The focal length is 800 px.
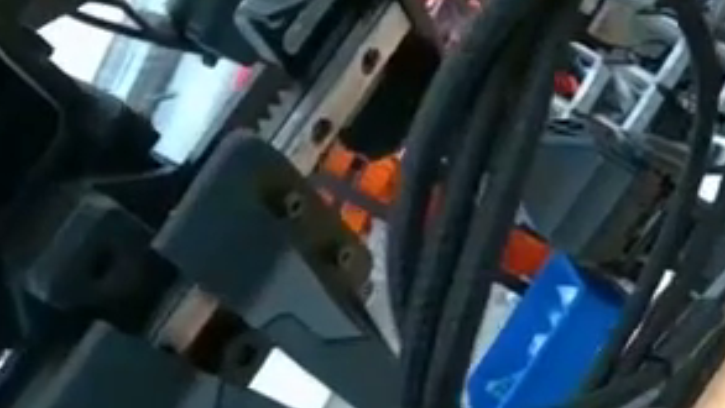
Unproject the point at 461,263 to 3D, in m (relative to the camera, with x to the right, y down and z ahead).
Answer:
(0.017, 0.010, 0.132)

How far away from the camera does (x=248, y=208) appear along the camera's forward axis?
15.4 centimetres

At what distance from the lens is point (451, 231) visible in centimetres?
13.3

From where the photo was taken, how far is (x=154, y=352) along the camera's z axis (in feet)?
0.503

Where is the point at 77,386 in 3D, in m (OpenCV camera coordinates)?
(-0.051, 0.034, 0.148)

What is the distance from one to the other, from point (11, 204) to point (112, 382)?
0.043m

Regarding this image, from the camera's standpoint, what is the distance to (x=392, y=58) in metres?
0.202

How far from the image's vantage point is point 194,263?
0.153m

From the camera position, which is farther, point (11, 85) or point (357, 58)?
point (357, 58)

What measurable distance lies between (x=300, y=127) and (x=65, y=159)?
48 millimetres

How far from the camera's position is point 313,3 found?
0.574ft

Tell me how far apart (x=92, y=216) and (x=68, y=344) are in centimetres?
2.6

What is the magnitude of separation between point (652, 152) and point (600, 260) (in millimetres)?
76

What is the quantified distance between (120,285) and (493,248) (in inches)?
3.06

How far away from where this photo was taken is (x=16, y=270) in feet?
0.535

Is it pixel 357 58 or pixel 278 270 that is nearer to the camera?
pixel 278 270

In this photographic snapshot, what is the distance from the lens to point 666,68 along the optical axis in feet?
6.610

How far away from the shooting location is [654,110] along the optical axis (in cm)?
202.7

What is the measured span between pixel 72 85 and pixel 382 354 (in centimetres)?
8.2

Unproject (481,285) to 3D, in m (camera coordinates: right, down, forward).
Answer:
(0.020, 0.014, 0.131)
